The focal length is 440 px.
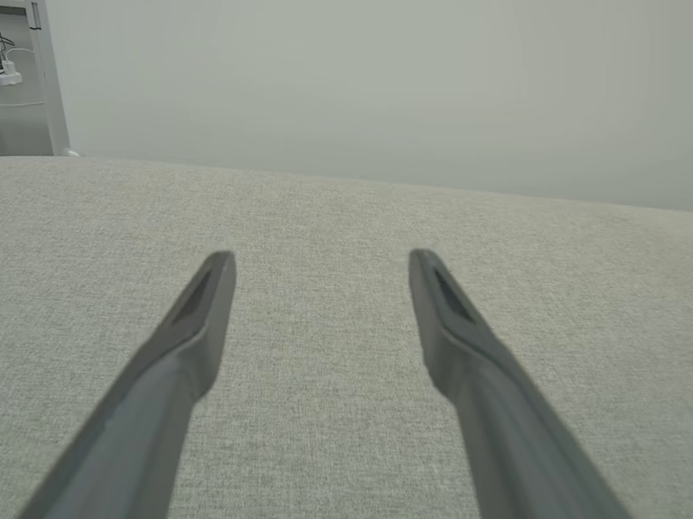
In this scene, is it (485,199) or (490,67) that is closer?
(485,199)

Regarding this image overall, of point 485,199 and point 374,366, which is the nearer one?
point 374,366

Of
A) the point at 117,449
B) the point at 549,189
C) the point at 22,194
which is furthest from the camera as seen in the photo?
the point at 549,189

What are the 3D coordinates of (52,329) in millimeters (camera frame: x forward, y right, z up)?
(233, -165, -39)

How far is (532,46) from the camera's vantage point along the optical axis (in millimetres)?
605

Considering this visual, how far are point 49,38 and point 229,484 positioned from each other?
65.3 centimetres

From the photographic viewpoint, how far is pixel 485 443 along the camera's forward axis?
0.070 m

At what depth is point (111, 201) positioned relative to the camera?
0.346 meters

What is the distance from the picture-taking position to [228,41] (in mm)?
572

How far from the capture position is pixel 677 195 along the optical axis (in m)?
0.774

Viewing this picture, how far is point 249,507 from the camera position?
0.186 meters

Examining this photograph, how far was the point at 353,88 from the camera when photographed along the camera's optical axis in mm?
625

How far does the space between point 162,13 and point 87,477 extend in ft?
2.105

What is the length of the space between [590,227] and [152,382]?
461mm

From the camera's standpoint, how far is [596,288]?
0.351 m

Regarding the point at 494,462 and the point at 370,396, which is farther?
the point at 370,396

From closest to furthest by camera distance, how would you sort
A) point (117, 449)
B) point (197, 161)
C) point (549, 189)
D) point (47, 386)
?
point (117, 449) < point (47, 386) < point (197, 161) < point (549, 189)

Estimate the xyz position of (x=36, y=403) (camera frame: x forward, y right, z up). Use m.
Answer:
(0.199, -0.148, -0.070)

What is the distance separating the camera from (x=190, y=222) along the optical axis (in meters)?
0.333

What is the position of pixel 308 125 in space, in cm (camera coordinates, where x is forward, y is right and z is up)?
(65.6, -5.7, 20.5)

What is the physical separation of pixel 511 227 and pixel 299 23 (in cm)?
38.8

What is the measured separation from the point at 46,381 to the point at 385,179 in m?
0.586

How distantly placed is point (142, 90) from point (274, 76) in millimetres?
198
